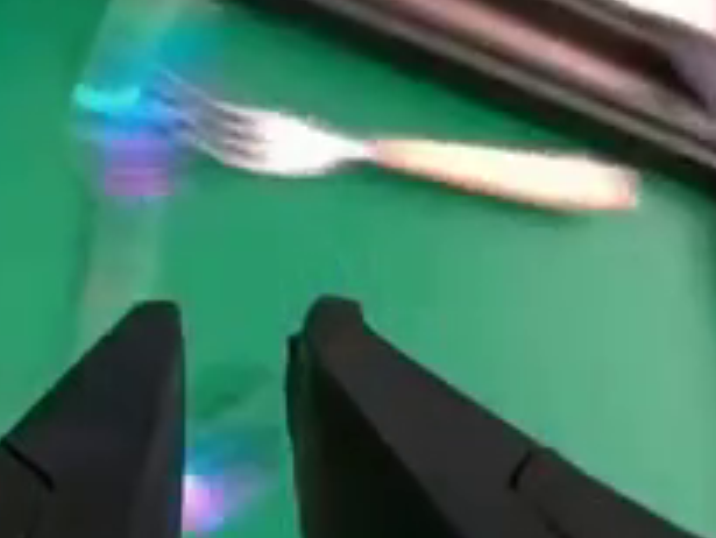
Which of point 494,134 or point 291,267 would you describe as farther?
point 494,134

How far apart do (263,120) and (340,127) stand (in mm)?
35

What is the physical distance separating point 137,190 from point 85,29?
0.06 m

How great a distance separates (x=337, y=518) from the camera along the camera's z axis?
3.55 inches

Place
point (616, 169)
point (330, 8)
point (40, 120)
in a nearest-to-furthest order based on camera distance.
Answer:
1. point (40, 120)
2. point (330, 8)
3. point (616, 169)

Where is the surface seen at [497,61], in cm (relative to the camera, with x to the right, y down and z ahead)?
(5.3, -8.3, 46.4)

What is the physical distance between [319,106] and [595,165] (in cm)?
12.6

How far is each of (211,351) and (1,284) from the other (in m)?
0.07

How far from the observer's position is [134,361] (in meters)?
0.09

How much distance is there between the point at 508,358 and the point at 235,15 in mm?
153

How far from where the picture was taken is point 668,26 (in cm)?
55.2

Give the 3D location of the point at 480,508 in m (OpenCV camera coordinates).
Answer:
(0.007, 0.014, 0.071)

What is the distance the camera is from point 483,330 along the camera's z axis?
41.7 centimetres

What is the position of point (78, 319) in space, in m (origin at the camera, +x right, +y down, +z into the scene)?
(-0.077, 0.014, 0.307)

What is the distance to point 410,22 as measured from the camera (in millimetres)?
437

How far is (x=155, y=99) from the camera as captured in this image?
35.4 centimetres

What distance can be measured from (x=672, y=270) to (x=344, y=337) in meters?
0.43

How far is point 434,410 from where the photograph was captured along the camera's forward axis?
0.08 m

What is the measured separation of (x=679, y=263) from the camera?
0.51m

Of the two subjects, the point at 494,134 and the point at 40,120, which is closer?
the point at 40,120

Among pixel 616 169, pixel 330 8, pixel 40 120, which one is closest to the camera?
pixel 40 120

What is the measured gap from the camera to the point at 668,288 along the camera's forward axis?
19.66 inches
